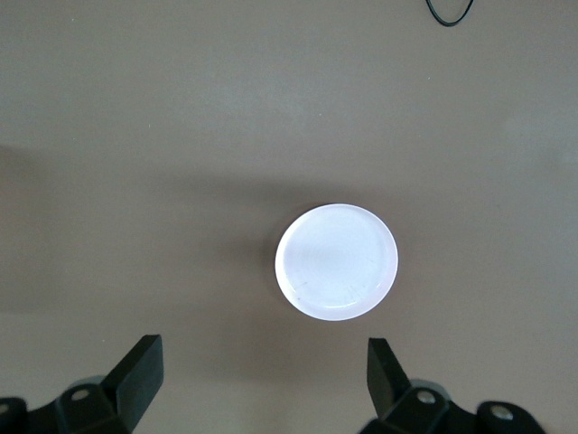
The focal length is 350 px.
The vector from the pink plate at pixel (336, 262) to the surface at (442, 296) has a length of 18.5 centimetres.
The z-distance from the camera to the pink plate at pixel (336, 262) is 53.8 centimetres.
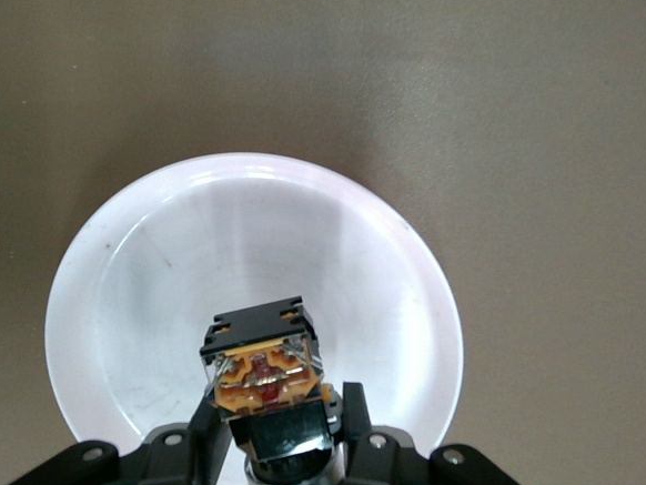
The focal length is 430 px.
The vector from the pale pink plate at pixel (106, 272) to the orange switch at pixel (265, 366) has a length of 10.6 centimetres.
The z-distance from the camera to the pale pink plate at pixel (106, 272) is 19.2 centimetres.
